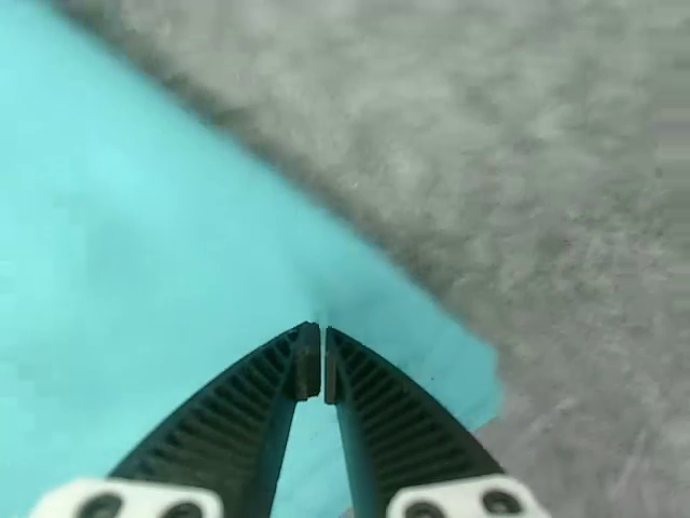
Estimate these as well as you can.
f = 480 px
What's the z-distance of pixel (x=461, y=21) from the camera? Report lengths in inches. about 4.1 in
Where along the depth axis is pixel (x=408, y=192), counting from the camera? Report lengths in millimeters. about 121 mm
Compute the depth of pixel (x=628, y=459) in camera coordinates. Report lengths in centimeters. about 16.0 cm
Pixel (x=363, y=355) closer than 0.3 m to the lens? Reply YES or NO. YES
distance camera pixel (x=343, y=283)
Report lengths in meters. about 0.128 m
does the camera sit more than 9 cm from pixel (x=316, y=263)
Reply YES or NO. YES
